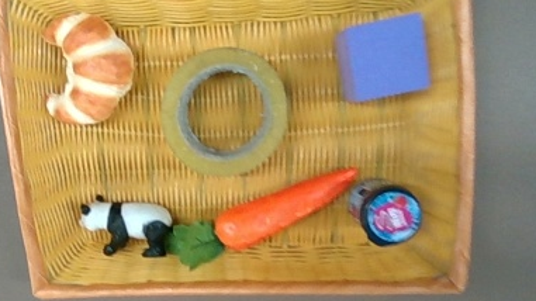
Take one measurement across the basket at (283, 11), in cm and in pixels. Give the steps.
Real span ~ 39.6 cm
Opposite edges: (7, 140), (473, 120)
Span in the image = sqrt((473 - 7)**2 + (140 - 120)**2) = 466 px
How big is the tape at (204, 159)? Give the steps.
Real span ~ 10.8 cm
Opposite edges: (225, 48), (225, 175)
Span in the image = 175 - 48 = 127 px
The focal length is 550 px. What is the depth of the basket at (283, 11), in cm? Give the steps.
Distance from the camera = focal length * real span / span in the image = 550 * 39.6 / 466 = 46.7 cm
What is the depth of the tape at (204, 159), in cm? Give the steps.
Distance from the camera = focal length * real span / span in the image = 550 * 10.8 / 127 = 46.8 cm
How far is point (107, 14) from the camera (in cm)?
49.5
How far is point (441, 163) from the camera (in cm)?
47.5
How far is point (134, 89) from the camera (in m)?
0.521
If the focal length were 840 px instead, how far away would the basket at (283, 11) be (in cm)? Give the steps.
Distance from the camera = focal length * real span / span in the image = 840 * 39.6 / 466 = 71.4 cm
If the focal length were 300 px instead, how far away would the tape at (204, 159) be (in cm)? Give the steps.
Distance from the camera = focal length * real span / span in the image = 300 * 10.8 / 127 = 25.5 cm
